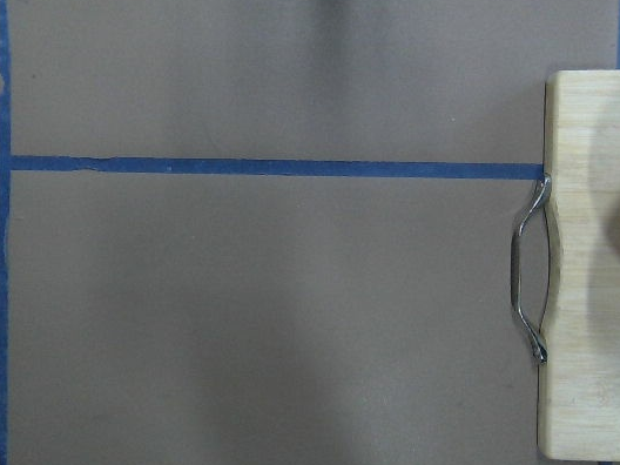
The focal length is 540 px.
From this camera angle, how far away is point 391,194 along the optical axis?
35.3 centimetres

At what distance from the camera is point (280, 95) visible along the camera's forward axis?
353 millimetres

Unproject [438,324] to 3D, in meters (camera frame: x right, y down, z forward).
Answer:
(0.083, 0.060, 0.354)

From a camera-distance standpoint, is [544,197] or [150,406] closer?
[544,197]

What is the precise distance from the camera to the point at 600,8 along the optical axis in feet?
1.128

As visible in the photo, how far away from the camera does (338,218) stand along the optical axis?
0.354 metres

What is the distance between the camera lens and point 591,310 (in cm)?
33.5

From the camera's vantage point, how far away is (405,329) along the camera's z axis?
1.165ft

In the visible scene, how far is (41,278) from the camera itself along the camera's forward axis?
36.3 cm

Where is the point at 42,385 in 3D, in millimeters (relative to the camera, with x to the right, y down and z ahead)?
(-182, 105, 366)

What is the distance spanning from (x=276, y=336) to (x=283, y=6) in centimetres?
21.5

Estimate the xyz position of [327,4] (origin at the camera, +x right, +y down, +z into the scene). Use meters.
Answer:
(0.011, -0.147, 0.350)

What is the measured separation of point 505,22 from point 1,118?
1.101 feet

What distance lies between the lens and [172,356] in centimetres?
36.2

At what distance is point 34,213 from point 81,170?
4.3 cm

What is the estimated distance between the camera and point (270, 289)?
1.174 ft

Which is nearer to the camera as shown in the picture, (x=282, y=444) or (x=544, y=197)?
(x=544, y=197)

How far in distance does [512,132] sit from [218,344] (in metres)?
0.235

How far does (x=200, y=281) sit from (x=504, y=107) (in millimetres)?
226

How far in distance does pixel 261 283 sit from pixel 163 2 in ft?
0.639
